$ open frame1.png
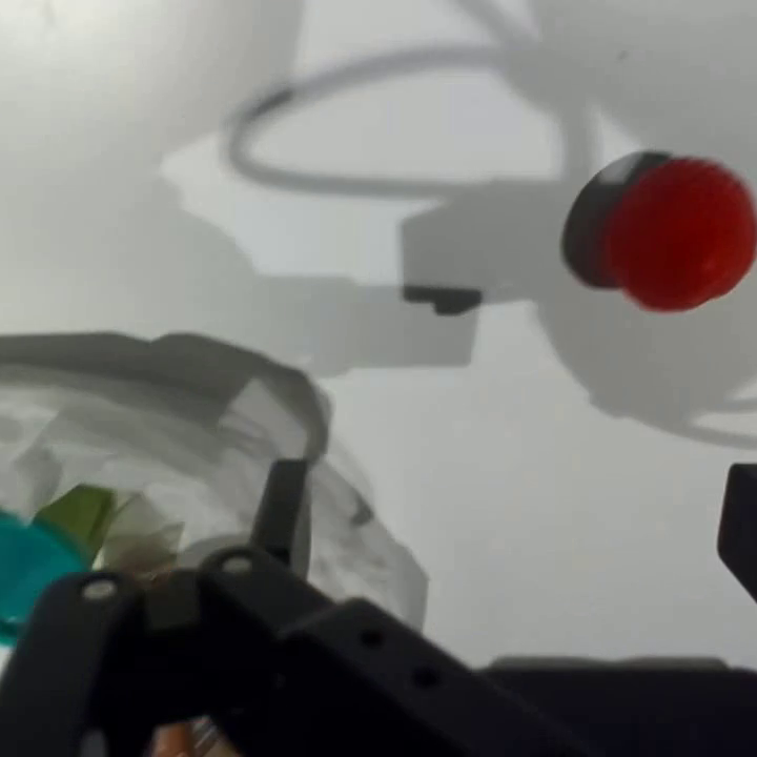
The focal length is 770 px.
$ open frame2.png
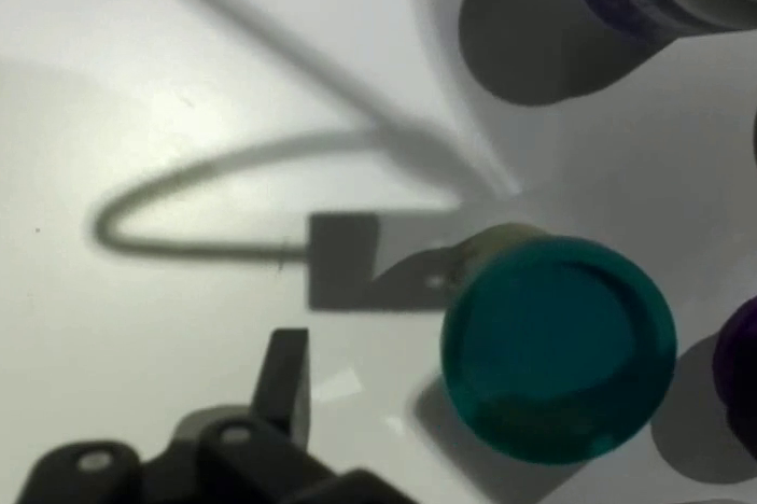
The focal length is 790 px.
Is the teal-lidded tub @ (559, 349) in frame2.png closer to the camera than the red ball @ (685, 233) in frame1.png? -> yes
